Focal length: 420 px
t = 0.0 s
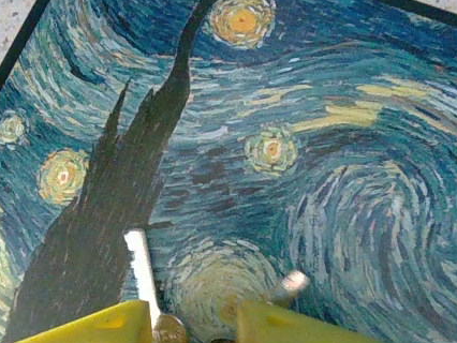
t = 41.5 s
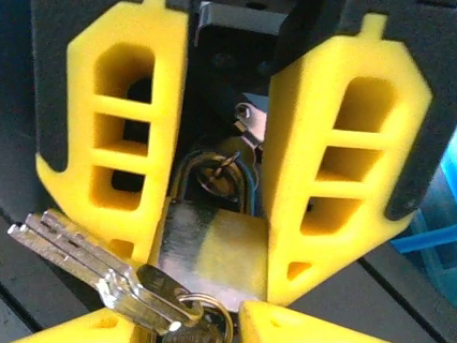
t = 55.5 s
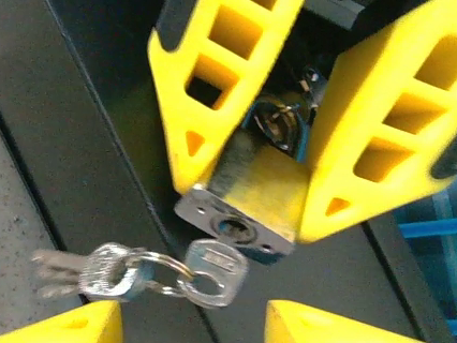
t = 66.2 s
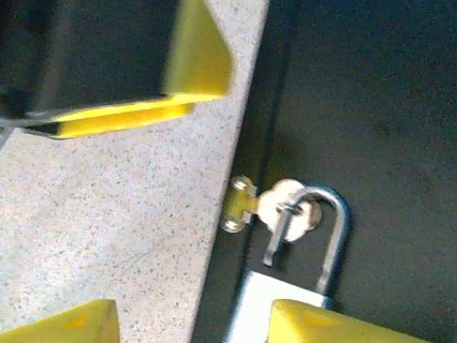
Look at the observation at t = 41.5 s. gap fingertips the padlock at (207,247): 1.7 cm
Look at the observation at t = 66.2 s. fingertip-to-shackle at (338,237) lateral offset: right: 5.0 cm
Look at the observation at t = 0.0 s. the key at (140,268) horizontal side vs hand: left
